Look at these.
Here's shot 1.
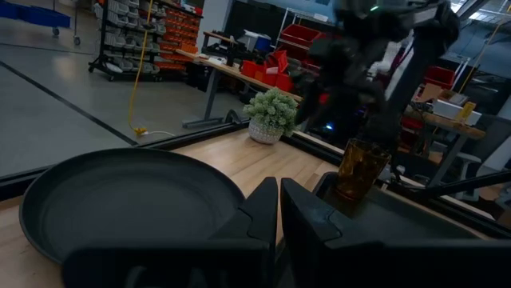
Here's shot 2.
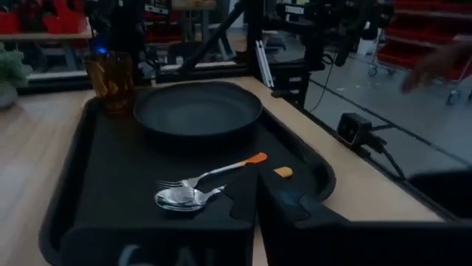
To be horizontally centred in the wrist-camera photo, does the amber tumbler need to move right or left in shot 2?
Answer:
right
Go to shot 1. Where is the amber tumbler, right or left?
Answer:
right
